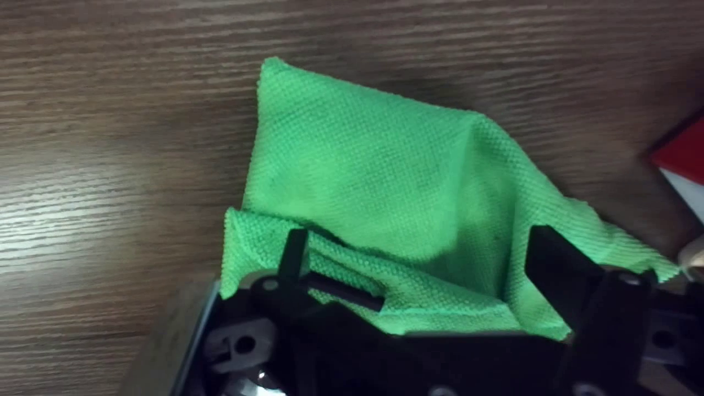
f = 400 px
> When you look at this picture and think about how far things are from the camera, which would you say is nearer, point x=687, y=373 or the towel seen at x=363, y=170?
point x=687, y=373
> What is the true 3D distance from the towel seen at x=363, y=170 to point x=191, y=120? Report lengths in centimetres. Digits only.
7.7
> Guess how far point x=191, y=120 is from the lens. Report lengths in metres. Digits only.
0.173
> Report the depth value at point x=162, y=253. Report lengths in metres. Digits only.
0.201
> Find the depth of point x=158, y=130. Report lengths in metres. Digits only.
0.175
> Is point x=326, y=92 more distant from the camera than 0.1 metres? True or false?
true
